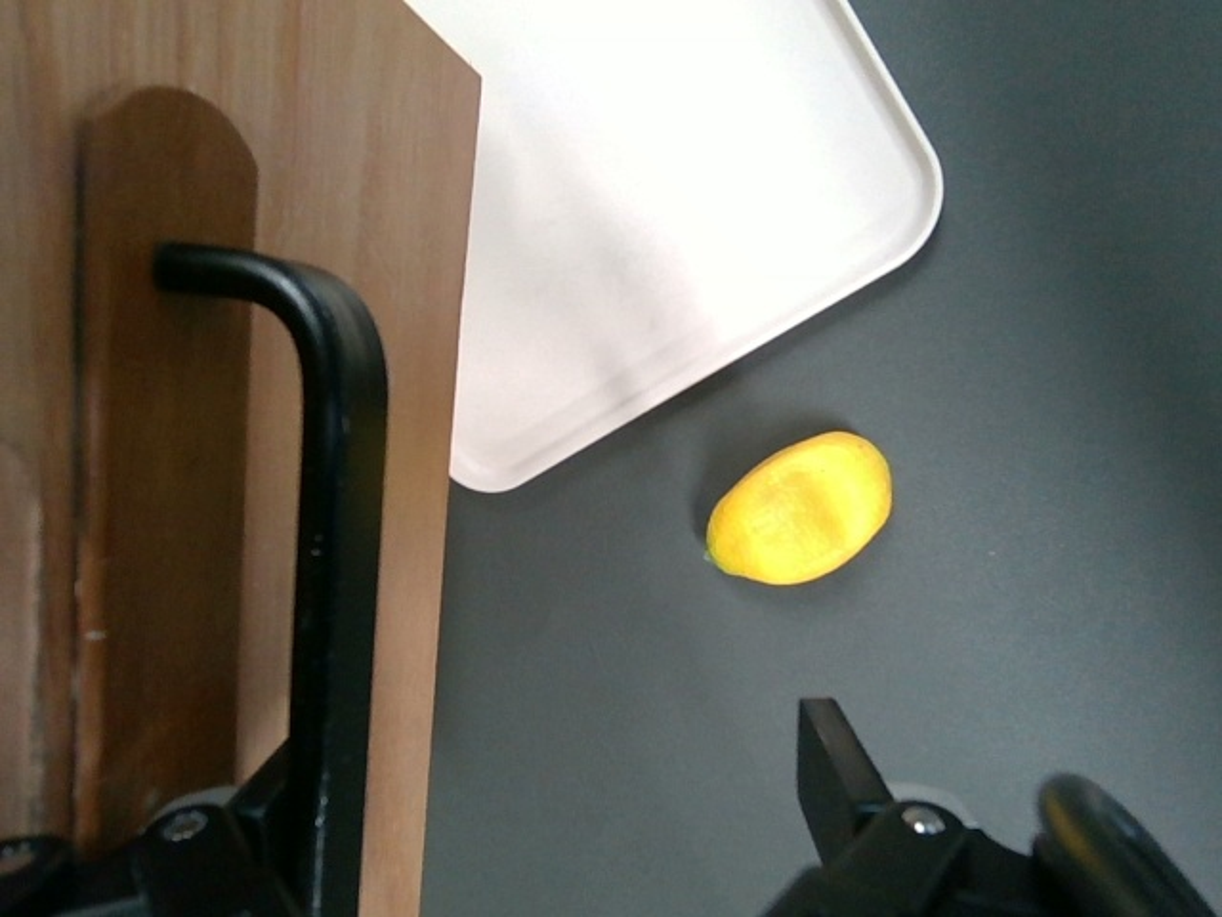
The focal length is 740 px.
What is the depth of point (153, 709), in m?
0.114
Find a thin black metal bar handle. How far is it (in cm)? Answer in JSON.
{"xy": [333, 329], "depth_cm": 10.2}
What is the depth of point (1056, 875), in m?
0.087
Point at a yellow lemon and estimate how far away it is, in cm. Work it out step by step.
Position in the image: (812, 505)
Opposite edges: (735, 574), (875, 447)
Span in the image = √((875 - 735)² + (574 - 447)²) = 189 px
Actual span ≈ 7.9 cm
Distance from the camera = focal length × actual span / span in the image = 740 × 7.9 / 189 = 30.9 cm
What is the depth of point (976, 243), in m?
0.312
